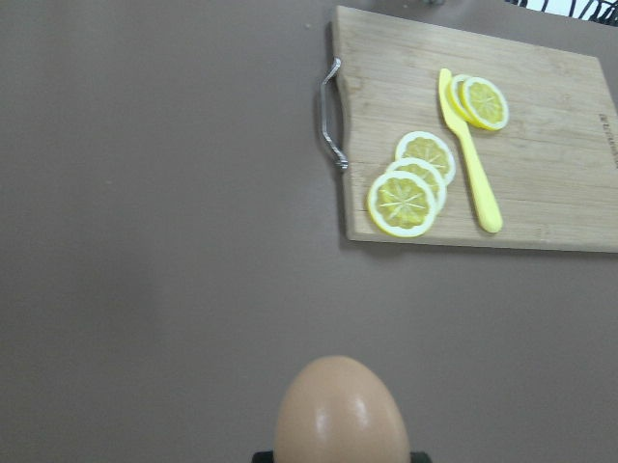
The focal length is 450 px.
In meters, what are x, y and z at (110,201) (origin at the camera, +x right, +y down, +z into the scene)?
(-0.143, -0.024, 0.323)

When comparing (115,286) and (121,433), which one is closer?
(121,433)

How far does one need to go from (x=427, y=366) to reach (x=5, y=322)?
0.291 meters

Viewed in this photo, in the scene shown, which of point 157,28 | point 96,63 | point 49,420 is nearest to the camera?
point 49,420

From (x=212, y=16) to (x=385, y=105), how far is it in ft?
0.582

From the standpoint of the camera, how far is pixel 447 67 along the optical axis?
1.478 ft

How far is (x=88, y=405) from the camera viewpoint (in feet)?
0.899

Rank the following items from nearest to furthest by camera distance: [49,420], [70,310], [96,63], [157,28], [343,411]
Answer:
[343,411] → [49,420] → [70,310] → [96,63] → [157,28]

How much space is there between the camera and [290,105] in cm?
39.8

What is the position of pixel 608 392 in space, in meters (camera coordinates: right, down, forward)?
(0.257, 0.136, 0.383)

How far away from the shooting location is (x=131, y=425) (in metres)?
0.277

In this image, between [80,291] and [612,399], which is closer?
[80,291]

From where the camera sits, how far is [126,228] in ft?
1.050

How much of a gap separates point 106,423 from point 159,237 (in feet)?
0.411

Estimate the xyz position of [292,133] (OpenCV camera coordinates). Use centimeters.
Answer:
(-1.5, -8.7, 38.8)

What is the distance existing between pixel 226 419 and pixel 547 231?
1.045 ft

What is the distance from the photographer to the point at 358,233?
1.163 ft

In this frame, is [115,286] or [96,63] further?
[96,63]

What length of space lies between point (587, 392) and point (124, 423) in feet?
1.192

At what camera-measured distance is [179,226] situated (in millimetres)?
331

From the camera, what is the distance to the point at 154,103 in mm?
361

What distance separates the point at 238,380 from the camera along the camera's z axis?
0.303 meters

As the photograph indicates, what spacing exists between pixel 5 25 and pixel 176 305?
10.32 inches
